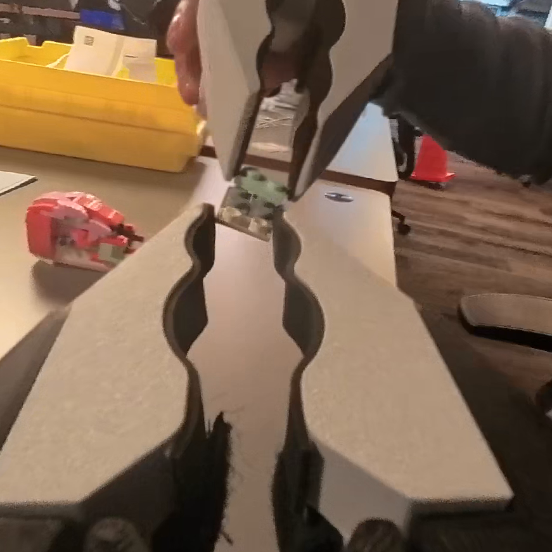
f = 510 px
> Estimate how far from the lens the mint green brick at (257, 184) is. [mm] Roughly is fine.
Around 149 mm.
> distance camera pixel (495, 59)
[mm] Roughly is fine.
Around 337 mm.
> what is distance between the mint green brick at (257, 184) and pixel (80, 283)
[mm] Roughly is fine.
Around 219 mm.
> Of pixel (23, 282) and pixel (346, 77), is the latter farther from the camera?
No.
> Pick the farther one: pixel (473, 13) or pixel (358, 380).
Pixel (473, 13).
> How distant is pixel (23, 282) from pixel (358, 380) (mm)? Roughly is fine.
Around 293 mm.
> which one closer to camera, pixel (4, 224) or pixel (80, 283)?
Pixel (80, 283).
